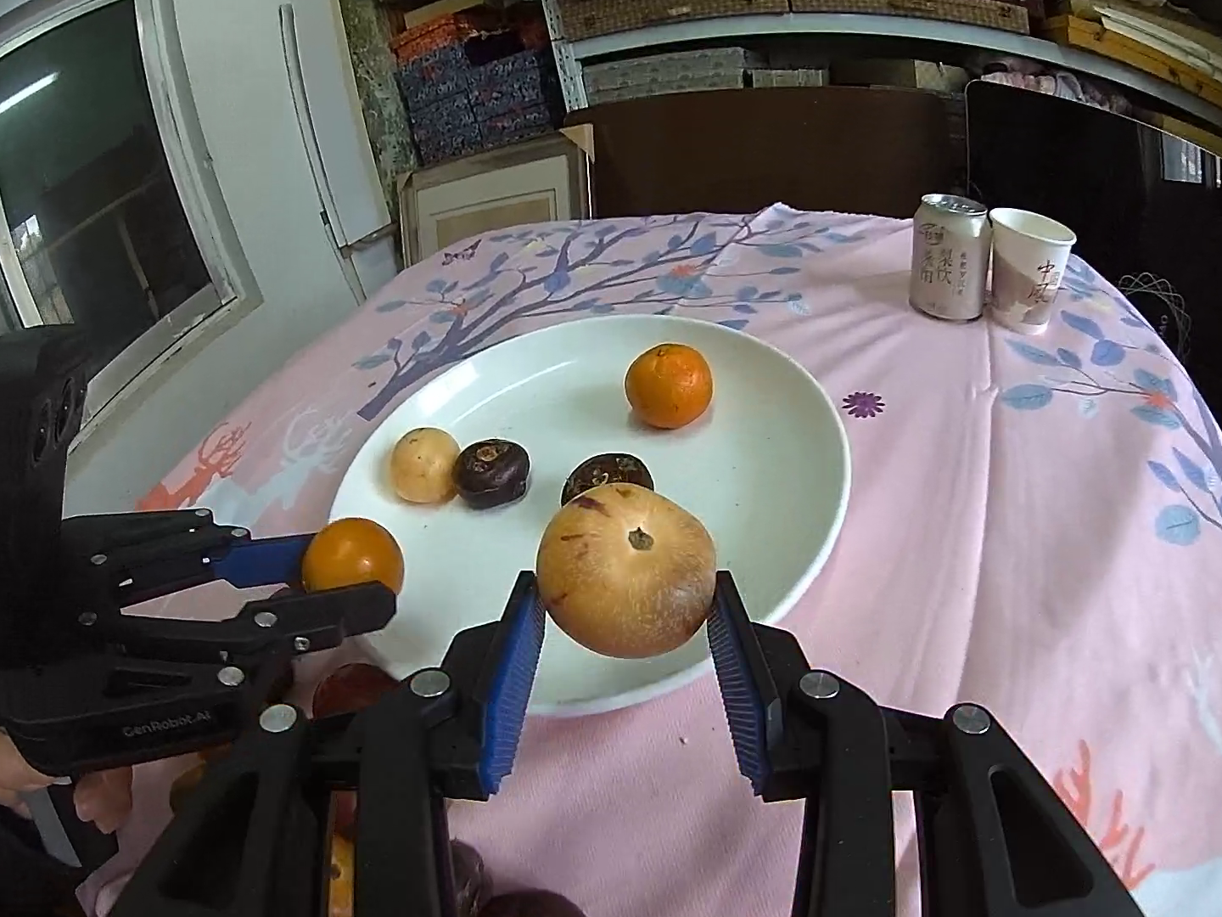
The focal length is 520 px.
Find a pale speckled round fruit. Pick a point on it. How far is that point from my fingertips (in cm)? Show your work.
Where the fingertips would meet: at (631, 598), depth ≈ 12.9 cm
Pale speckled round fruit: at (626, 570), depth ≈ 10.6 cm
Forward = object depth - fingertip depth = 10.6 - 12.9 = -2.3 cm
Right of the fingertips ≈ -0.1 cm
Down from the fingertips ≈ -1.3 cm
Straight-line distance = sqrt(forward^2 + right^2 + down^2) = sqrt((-2.3)^2 + (-0.1)^2 + (-1.3)^2) = 2.6 cm
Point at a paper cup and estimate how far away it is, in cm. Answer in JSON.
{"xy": [1029, 271], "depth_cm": 27.8}
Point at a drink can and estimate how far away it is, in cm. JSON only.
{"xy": [949, 268], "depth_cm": 31.8}
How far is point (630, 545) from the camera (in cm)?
10.9
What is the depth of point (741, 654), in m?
0.09
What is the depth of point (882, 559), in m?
0.20
